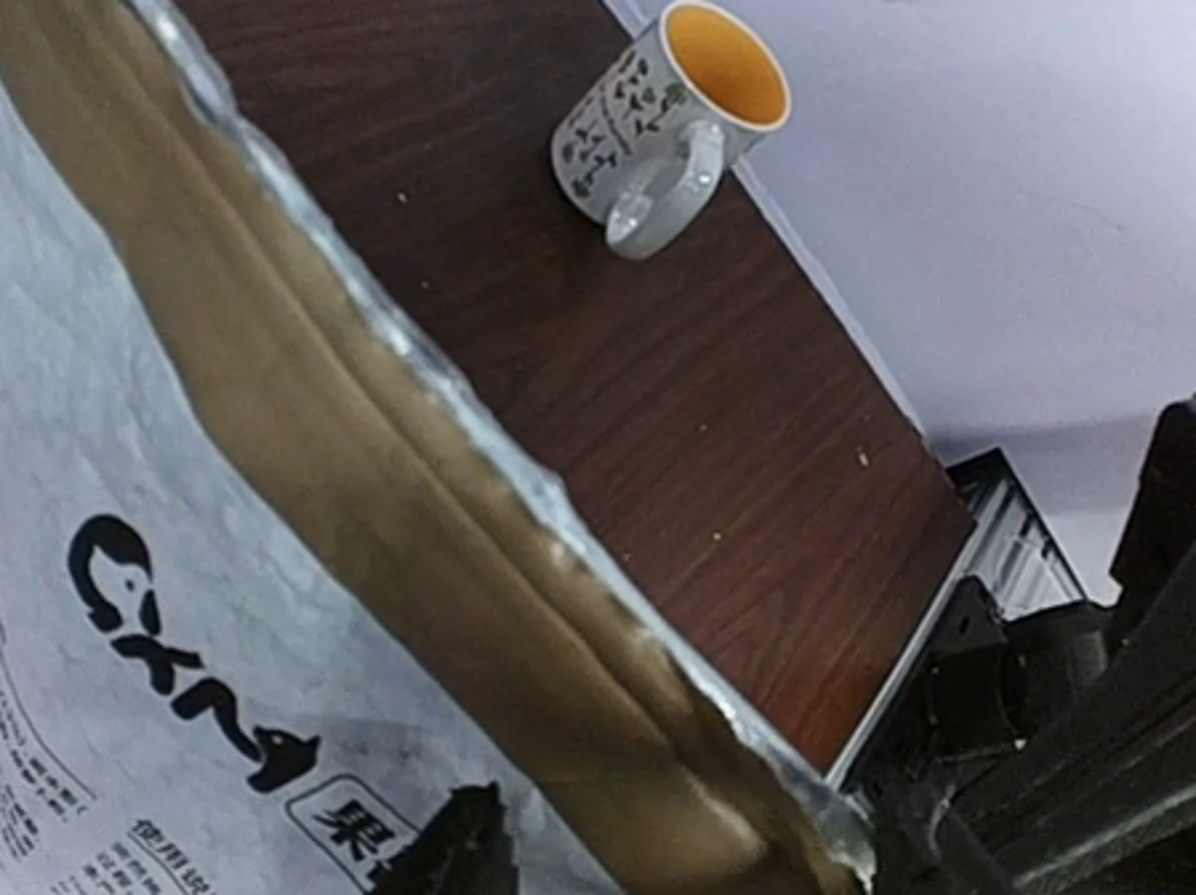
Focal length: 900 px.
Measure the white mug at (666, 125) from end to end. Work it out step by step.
Real size: about 13.9 cm
Opposite edges: (583, 212), (754, 36)
Size in pixels = sqrt((754 - 583)^2 + (212 - 36)^2) = 245 px
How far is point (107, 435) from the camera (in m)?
0.089
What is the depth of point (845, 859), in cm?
8.9
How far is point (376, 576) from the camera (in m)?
0.088
